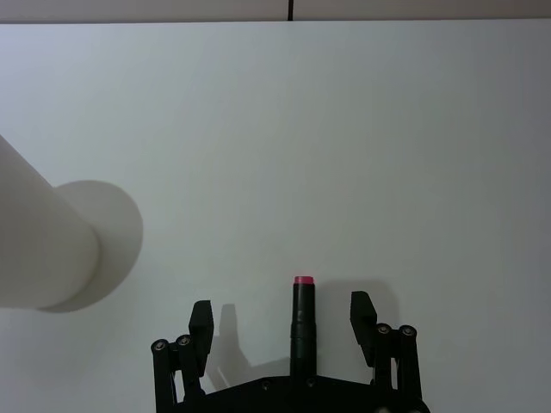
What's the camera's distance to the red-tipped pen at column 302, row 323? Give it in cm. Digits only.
20.0
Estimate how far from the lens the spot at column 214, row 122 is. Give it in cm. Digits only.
27.8
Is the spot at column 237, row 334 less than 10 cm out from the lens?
no
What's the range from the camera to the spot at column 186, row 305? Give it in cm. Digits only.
22.5
